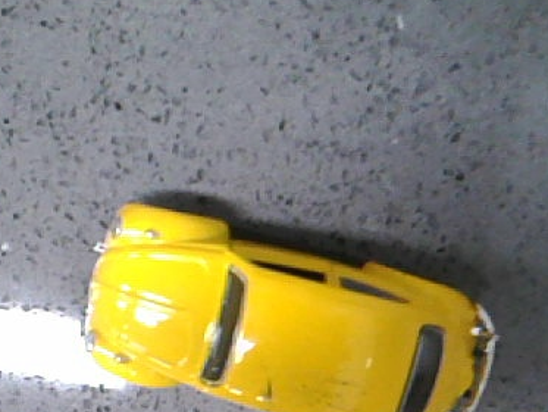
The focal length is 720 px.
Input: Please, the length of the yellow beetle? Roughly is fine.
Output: 11 centimeters
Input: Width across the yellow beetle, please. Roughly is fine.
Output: 4 centimeters
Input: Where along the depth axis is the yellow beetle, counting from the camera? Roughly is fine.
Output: 17 centimeters
